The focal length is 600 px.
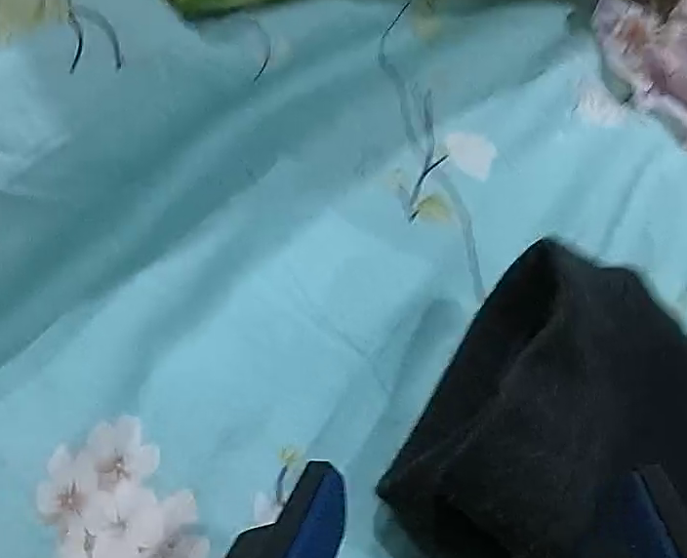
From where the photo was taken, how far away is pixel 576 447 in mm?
151

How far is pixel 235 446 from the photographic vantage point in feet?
0.603

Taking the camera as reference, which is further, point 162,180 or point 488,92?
point 488,92

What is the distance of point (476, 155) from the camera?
0.969 feet

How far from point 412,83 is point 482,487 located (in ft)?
0.767

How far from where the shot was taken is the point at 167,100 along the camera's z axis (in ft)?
0.753

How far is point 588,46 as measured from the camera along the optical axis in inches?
15.32

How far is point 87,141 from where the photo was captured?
205 millimetres

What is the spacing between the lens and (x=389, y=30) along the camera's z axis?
1.095 feet

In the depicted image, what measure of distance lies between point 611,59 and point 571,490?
13.97 inches

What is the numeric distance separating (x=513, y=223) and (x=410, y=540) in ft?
0.520

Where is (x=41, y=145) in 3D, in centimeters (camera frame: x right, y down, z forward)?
(-11.0, -4.7, 19.2)

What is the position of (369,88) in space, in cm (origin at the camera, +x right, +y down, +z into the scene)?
(1.0, -9.9, 30.3)

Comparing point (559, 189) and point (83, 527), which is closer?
point (83, 527)

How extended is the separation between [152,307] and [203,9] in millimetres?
136

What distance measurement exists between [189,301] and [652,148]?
30.4 cm

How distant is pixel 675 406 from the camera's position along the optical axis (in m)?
0.169

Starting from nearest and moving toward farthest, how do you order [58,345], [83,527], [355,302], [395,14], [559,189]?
[83,527] < [58,345] < [355,302] < [559,189] < [395,14]

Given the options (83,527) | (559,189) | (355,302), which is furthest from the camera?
(559,189)

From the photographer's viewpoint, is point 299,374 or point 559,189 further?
point 559,189

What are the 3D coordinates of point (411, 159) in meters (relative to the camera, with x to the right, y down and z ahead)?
(0.031, -0.057, 0.282)

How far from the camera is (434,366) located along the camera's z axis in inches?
8.54

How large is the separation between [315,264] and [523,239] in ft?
0.326
